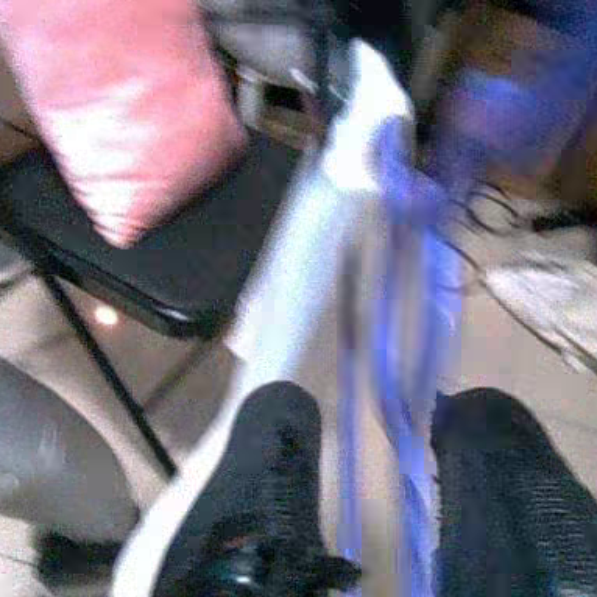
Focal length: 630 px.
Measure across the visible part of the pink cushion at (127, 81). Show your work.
Real span: about 22.9 cm
Edges: (40, 128), (206, 40)
Span in pixels = sqrt((206 - 40)^2 + (128 - 40)^2) = 188 px
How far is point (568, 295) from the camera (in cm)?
129.1
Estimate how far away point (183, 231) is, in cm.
80.1
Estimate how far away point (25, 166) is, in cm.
81.3
